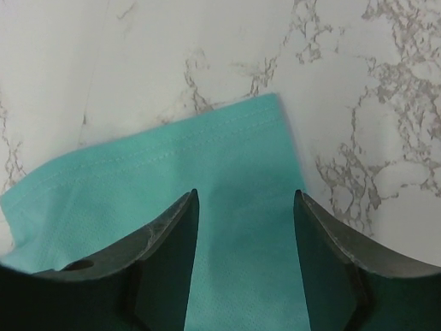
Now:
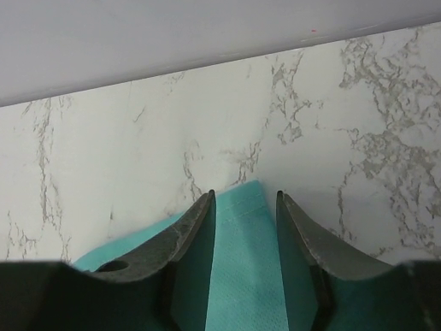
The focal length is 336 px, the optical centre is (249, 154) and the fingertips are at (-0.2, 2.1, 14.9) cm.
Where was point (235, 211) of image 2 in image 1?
[245, 122]
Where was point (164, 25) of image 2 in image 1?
out of view
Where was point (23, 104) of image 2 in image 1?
out of view
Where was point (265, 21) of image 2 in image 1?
out of view
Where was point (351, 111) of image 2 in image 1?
[371, 41]
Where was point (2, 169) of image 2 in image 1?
out of view
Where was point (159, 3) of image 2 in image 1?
out of view
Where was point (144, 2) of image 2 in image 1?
out of view
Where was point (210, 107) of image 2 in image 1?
[221, 16]
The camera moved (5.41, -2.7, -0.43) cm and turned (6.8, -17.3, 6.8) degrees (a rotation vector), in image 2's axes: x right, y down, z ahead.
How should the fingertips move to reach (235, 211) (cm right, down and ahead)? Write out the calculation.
Same point in image 1: (245, 122)
Lens distortion: small
With the camera's turn undone = (245, 122) rotated by (-6.8, 17.3, -6.8) degrees = (347, 156)
Disparity in x = 347 − 235 = 112 px
Pixels from centre = 347 − 249 = 98 px
Depth = (focal length × move right − pixels from centre × move ahead) ÷ disparity = (336 × 5.41 − 98 × (-0.43)) ÷ 112 = (1817.76 − (-42.14)) ÷ 112 = 1859.9 ÷ 112 = 16.6 cm
Right of the camera = (x − centre x) × depth ÷ focal length = (235 − 249) × 16.6 ÷ 336 = -0.7 cm
Down from the camera = (y − centre y) × depth ÷ focal length = (211 − 154) × 16.6 ÷ 336 = 2.8 cm
From the fingertips = (right, down, depth) − fingertips = (-0.7, 2.8, 16.6) − (-0.2, 2.1, 14.9) = (-0.5, 0.7, 1.7) cm
Between the fingers? maybe
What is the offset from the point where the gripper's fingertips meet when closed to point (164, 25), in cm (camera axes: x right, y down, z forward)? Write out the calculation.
Same point in image 1: out of view, so can't triangulate
Depth by eye ≈ 16.2 cm
Right of the camera = (x − centre x) × depth ÷ focal length = (164 − 249) × 16.2 ÷ 336 = -4.1 cm
Down from the camera = (y − centre y) × depth ÷ focal length = (25 − 154) × 16.2 ÷ 336 = -6.2 cm
From the fingertips = (right, down, depth) − fingertips = (-4.1, -6.2, 16.2) − (-0.2, 2.1, 14.9) = (-3.9, -8.3, 1.3) cm
Between the fingers? no
